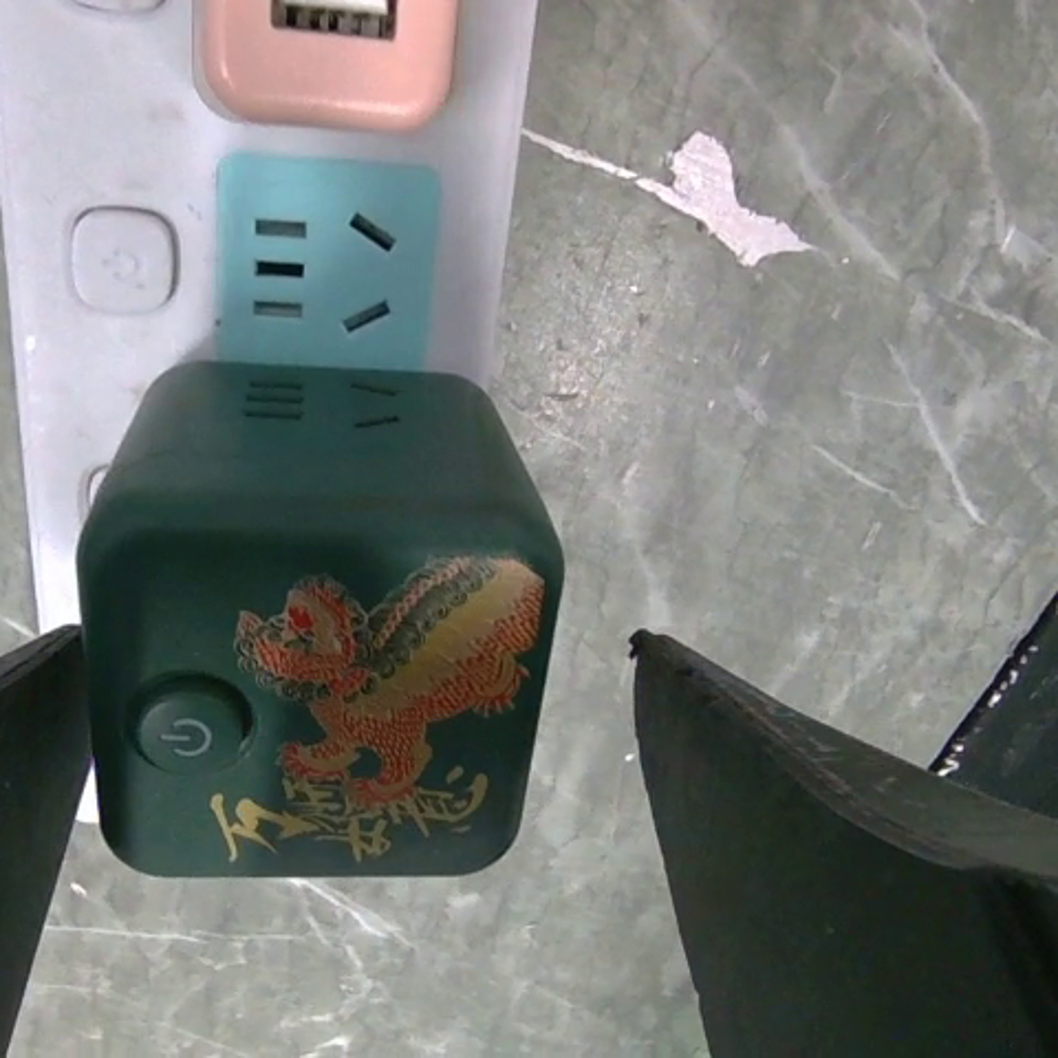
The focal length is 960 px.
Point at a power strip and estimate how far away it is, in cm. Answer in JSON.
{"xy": [115, 131], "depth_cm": 13.8}
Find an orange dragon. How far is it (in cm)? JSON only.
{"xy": [395, 666], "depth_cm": 11.3}
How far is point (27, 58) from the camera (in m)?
0.13
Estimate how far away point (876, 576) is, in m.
0.22
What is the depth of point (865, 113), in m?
0.17
